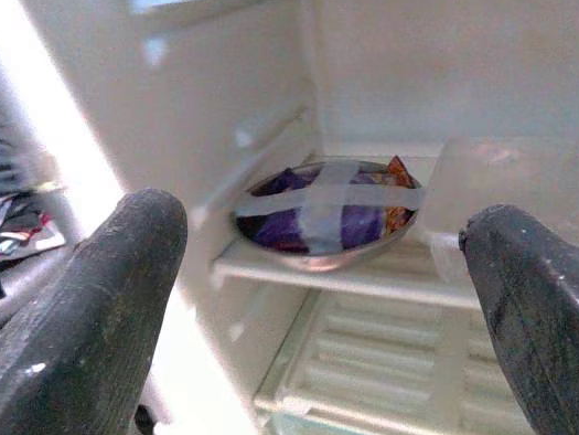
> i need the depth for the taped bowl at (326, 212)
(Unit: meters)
Its depth is about 0.343m.
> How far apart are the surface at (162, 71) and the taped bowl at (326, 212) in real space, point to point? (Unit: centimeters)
I'd say 15.6cm.
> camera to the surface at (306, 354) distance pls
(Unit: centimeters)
Depth: 47.4cm.
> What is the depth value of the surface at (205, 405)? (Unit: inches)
15.0in from the camera.
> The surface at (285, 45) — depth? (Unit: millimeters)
Roughly 440mm.
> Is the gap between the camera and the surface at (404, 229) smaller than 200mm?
No.
